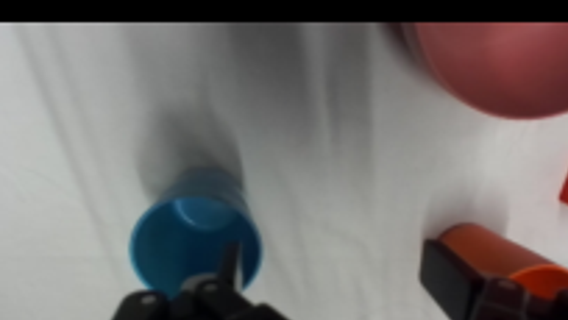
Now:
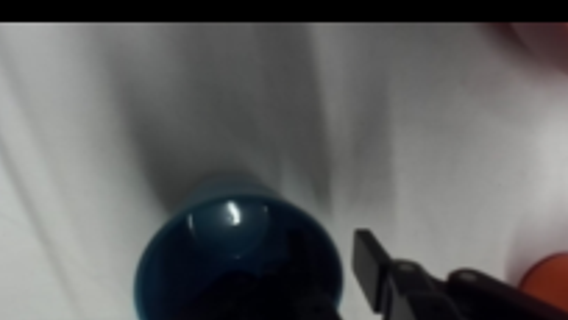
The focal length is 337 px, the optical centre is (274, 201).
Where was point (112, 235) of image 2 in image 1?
[129, 197]
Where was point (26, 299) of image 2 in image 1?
[65, 242]
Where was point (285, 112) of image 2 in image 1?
[255, 112]
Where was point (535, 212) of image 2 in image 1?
[443, 191]
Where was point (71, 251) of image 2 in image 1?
[98, 208]
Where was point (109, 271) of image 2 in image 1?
[126, 224]
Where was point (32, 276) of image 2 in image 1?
[69, 226]
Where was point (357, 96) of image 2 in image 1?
[308, 102]
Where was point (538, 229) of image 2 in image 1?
[446, 204]
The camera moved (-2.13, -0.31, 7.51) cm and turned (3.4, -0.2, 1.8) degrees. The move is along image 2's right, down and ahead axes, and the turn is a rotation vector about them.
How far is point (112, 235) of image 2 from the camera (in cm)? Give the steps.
Match in image 1: (129, 197)
Lens distortion: small
Corrected for the turn = (129, 197) rotated by (-3.4, 0.2, -1.8) degrees = (130, 222)
Parallax in x = 130 - 112 = 18 px
Pixels from centre = 130 - 274 = -144 px
Depth = (focal length × move right - pixels from centre × move ahead) / parallax = (337 × (-2.13) - (-144) × 7.51) / 18 = (-717.81 - (-1081.44)) / 18 = 363.63 / 18 = 20.2 cm
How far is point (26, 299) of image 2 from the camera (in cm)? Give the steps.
Match in image 1: (65, 242)
Lens distortion: small
Corrected for the turn = (65, 242) rotated by (-3.4, 0.2, -1.8) degrees = (66, 269)
Parallax in x = 66 - 26 = 40 px
Pixels from centre = 66 - 274 = -208 px
Depth = (focal length × move right - pixels from centre × move ahead) / parallax = (337 × (-2.13) - (-208) × 7.51) / 40 = (-717.81 - (-1562.08)) / 40 = 844.27 / 40 = 21.1 cm
